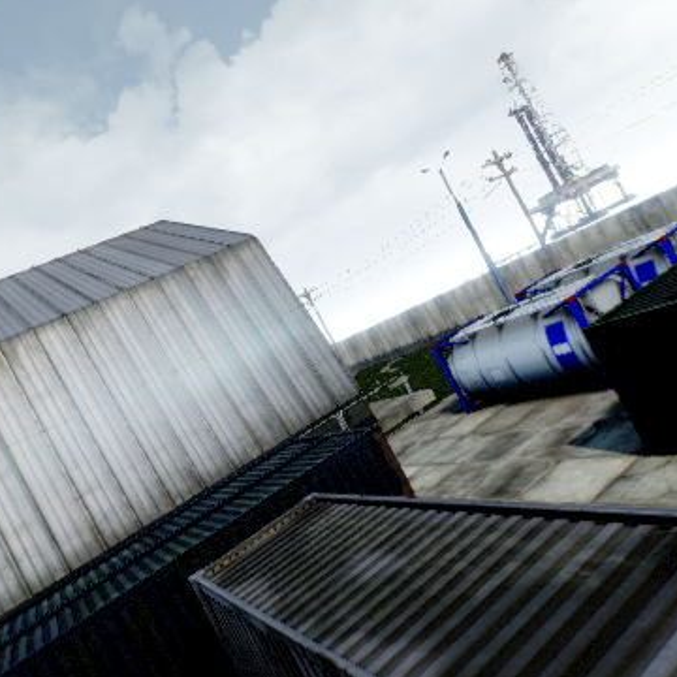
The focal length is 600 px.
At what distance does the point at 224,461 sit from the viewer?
25390mm

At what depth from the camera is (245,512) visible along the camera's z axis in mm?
12250

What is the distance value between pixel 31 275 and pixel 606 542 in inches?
1407

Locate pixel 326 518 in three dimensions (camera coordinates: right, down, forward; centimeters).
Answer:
(-22, 283, 956)

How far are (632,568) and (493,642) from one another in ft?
3.87

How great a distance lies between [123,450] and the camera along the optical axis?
2417cm

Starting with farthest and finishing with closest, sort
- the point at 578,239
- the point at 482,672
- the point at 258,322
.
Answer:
the point at 578,239, the point at 258,322, the point at 482,672

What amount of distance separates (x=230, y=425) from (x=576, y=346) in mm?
14569

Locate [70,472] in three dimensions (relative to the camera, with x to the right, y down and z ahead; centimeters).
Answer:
(-1058, 528, 2316)

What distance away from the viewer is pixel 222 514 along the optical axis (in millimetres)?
13702

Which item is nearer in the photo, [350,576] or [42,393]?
[350,576]

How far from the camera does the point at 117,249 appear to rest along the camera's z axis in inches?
1388

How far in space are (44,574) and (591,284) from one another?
69.3 ft

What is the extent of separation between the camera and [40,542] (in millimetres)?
21859

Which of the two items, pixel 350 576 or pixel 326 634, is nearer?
pixel 326 634

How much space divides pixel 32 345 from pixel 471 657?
24492 millimetres

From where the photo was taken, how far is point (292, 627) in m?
6.49

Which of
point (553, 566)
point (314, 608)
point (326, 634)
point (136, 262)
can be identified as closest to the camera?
point (553, 566)

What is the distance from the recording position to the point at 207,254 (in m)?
29.4

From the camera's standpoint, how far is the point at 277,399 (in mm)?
27358

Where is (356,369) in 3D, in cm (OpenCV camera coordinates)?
(168, 321, 6287)

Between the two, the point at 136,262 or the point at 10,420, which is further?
the point at 136,262

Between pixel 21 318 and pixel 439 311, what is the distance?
31707mm
